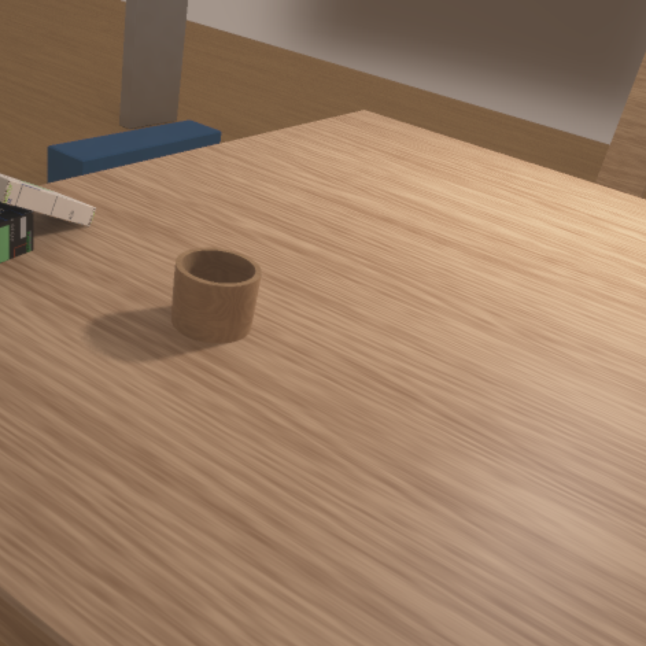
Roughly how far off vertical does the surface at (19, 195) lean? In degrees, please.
About 0 degrees
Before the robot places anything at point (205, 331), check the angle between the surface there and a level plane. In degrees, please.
About 88 degrees
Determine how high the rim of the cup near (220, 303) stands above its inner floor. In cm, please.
About 4cm
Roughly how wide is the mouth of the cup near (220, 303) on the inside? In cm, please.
About 5cm
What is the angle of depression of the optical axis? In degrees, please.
About 28 degrees
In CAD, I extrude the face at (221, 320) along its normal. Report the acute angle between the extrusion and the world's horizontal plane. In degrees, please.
About 2 degrees
